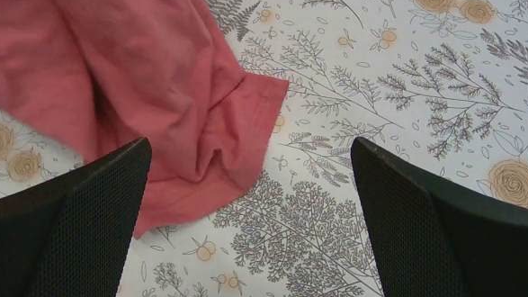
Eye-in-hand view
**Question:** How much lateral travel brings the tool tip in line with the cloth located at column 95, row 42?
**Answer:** left by 10.6 cm

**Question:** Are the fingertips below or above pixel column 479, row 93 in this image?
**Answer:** below

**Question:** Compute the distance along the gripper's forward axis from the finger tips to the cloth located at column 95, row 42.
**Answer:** about 10.2 cm

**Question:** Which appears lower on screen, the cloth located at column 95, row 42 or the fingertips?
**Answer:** the fingertips

